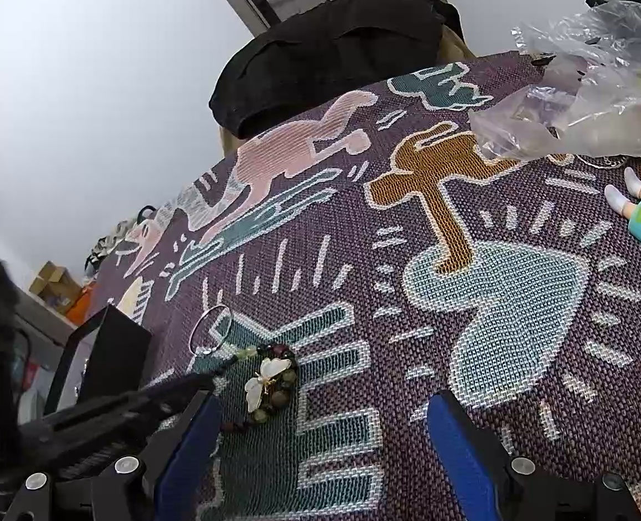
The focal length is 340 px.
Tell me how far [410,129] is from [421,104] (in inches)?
2.22

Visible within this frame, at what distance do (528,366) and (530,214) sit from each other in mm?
106

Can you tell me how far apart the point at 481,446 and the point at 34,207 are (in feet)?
8.534

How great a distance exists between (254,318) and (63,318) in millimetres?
2860

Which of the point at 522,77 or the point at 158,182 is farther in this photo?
the point at 158,182

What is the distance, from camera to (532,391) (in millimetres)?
127

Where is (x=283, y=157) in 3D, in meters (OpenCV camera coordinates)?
(-0.047, -0.136, 0.435)

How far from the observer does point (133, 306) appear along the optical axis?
0.405 m

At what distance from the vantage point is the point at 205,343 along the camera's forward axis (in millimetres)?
272

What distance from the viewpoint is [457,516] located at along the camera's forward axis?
4.16 inches

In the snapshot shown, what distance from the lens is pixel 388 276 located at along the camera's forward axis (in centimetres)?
22.1

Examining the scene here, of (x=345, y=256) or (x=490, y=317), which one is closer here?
(x=490, y=317)

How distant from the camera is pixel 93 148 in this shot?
61.68 inches

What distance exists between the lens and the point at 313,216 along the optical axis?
0.311 m

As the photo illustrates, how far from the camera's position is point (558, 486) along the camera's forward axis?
0.176 ft

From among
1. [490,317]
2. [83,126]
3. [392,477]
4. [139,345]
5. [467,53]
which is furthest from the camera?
[83,126]

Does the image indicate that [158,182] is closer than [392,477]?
No

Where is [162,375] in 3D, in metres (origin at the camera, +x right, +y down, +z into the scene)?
(-0.146, 0.101, 0.276)

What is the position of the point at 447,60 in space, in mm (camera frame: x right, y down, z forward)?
(207, -342, 475)

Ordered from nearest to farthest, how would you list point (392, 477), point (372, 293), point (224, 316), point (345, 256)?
point (392, 477) < point (372, 293) < point (345, 256) < point (224, 316)

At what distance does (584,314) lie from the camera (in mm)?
135

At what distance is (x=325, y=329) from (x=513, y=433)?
0.430 feet

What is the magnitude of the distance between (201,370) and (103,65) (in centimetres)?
182.4
